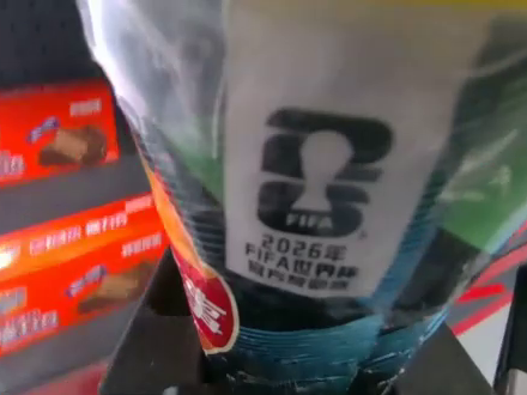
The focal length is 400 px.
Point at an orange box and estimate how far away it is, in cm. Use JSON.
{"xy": [26, 133], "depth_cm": 39.5}
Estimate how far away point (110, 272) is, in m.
0.299
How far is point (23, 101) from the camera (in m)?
0.376
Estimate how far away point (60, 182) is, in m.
0.445
